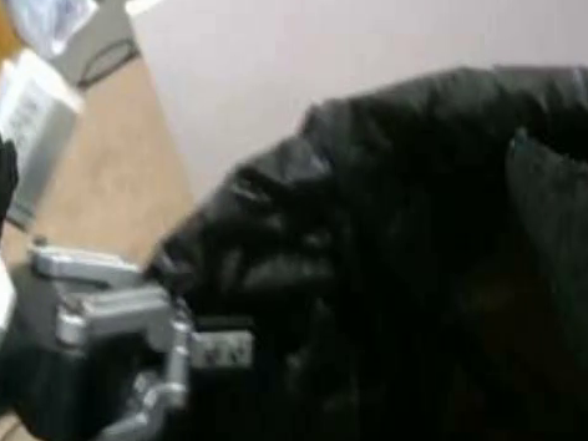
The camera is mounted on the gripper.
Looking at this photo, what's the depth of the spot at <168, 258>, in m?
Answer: 0.248 m
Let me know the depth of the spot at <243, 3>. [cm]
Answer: 58.0 cm
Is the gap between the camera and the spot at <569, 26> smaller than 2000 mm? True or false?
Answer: true
